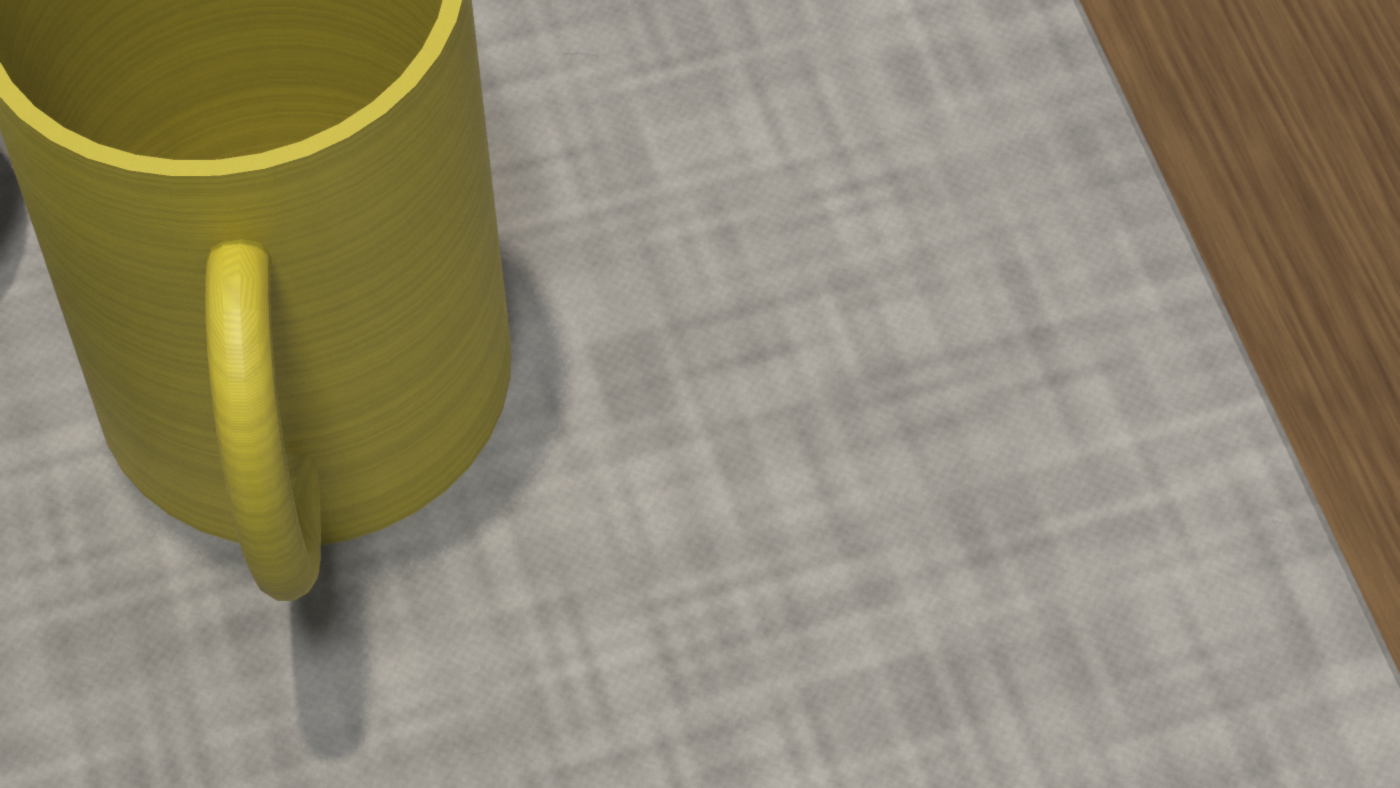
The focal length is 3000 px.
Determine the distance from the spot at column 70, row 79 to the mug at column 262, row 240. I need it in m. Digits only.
0.073

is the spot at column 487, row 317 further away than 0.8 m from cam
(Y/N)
N

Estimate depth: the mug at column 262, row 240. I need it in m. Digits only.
0.467

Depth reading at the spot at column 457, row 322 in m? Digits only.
0.520

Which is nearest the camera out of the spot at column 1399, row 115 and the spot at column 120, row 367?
spot at column 120, row 367

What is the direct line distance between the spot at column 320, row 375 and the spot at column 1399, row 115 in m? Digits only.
1.077

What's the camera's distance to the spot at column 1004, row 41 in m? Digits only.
0.610

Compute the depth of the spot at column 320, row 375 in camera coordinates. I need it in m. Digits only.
0.502

